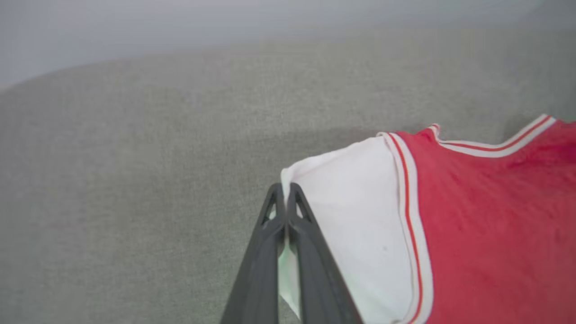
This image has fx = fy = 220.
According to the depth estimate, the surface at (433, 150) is 23.1 centimetres from the camera.
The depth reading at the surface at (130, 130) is 21.5 centimetres.
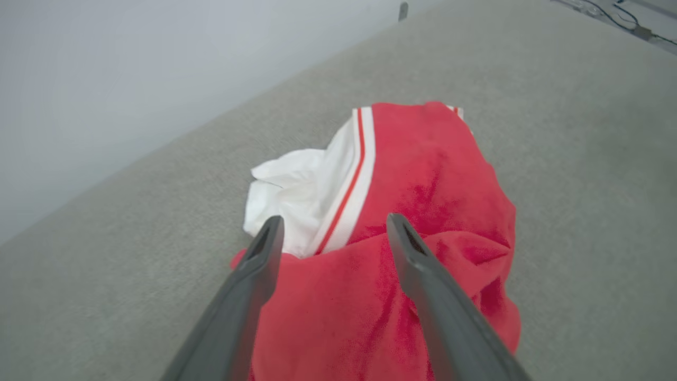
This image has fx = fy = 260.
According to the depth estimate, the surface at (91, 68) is 31.2 centimetres from the camera.
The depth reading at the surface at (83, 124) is 33.9 centimetres.
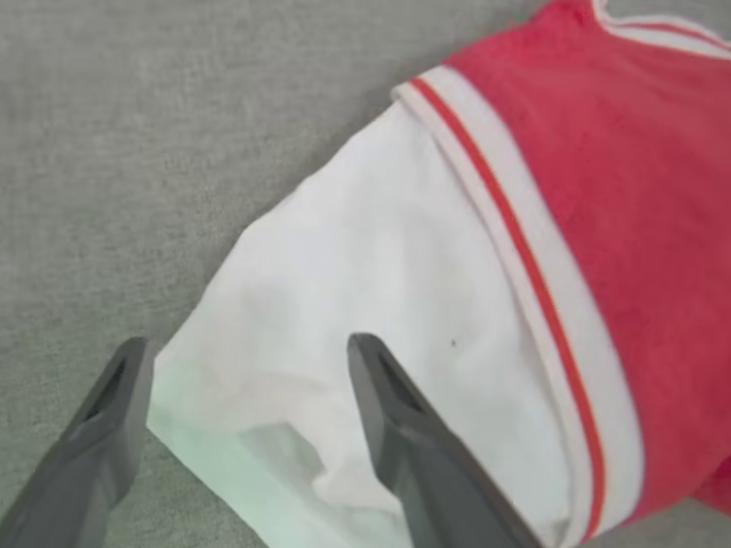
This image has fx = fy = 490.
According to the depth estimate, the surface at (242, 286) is 14.0 centimetres from the camera.
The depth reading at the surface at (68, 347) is 12.4 centimetres.
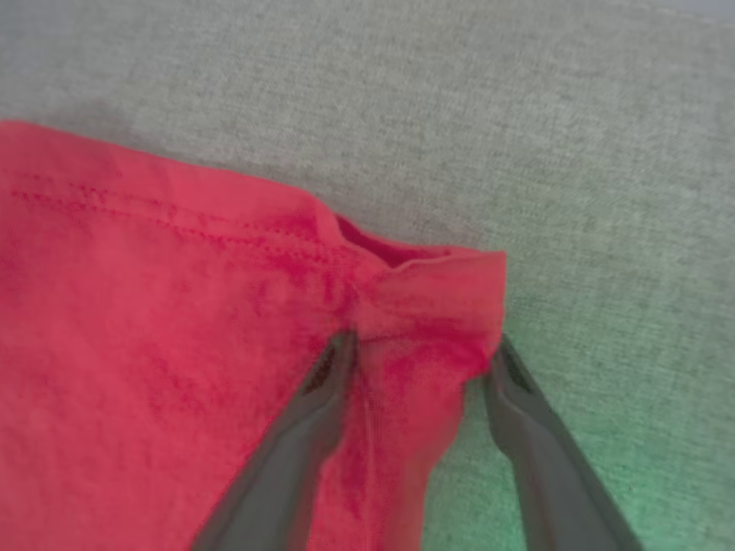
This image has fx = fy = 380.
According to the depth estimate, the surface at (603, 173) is 10.3 centimetres from the camera.
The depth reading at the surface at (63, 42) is 15.0 centimetres.
